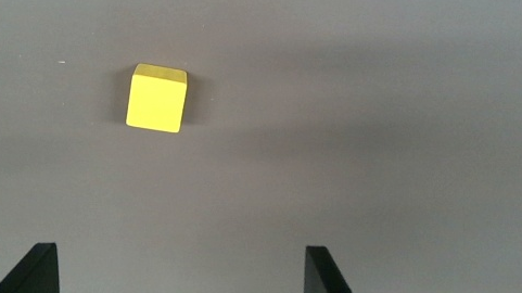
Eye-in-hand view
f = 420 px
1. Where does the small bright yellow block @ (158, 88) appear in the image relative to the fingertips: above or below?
Above.
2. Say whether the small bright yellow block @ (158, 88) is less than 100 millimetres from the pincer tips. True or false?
False.
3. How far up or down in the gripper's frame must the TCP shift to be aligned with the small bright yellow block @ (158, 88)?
48 millimetres up.
